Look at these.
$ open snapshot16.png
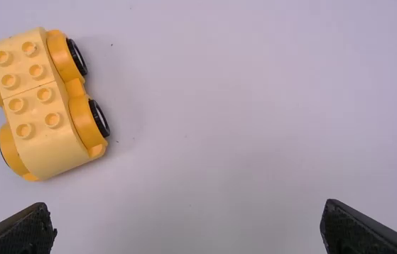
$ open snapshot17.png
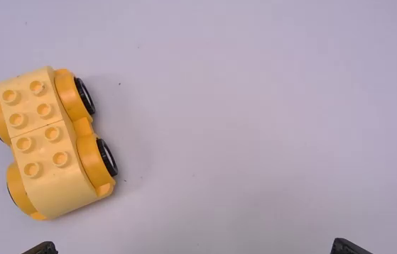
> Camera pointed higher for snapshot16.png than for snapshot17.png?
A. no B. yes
A. no
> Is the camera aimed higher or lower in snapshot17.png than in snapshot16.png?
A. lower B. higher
B. higher
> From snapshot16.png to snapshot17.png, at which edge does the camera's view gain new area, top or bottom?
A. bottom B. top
B. top
